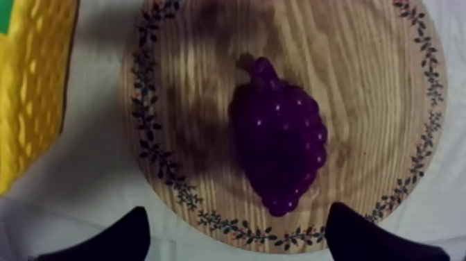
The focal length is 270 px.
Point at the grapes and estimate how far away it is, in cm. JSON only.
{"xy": [279, 146], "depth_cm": 23.1}
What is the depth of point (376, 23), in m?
0.239
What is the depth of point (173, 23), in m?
0.238
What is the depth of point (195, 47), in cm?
24.5
